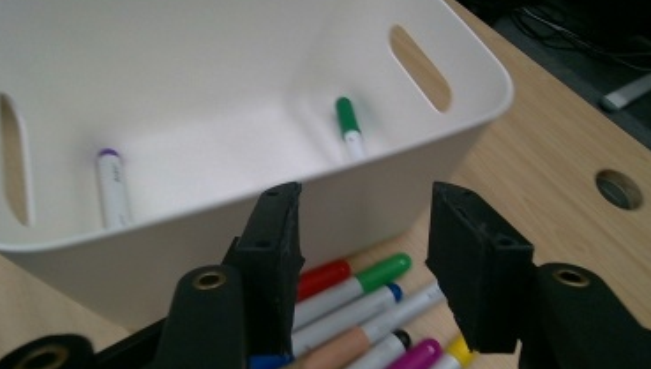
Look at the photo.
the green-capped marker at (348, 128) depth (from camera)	344 millimeters
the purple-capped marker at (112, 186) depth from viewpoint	283 millimeters
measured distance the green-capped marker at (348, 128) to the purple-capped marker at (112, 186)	194 millimeters
